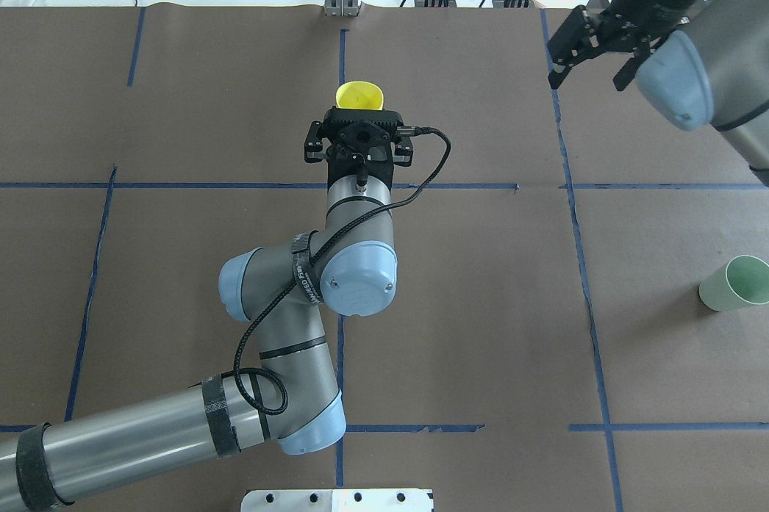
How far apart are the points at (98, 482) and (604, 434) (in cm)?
67.2
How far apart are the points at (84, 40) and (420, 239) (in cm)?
76.5
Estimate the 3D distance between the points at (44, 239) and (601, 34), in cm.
86.9
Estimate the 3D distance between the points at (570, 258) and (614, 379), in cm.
19.8
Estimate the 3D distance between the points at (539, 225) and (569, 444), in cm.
34.8
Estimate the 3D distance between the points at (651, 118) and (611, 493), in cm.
65.2
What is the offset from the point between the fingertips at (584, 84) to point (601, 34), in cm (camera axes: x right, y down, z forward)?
-2.1, -2.7, -8.8
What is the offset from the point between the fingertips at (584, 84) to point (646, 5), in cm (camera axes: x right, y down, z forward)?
-0.1, -3.4, -13.8
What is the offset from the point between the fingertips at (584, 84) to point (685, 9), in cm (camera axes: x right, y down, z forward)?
4.0, -3.2, -13.4
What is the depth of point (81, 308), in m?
0.819
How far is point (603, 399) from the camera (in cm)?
77.4
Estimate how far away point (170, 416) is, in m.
0.500
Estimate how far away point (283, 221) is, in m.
0.876
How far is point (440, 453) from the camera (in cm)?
74.4
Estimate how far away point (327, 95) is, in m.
0.968
